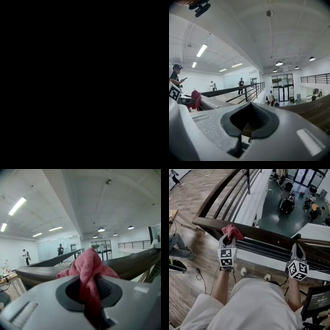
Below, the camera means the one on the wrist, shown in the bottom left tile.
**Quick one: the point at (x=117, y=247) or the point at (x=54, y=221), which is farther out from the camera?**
the point at (x=117, y=247)

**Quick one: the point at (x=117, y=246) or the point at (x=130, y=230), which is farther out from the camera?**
the point at (x=117, y=246)

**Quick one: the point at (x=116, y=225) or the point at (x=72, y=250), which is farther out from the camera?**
the point at (x=72, y=250)

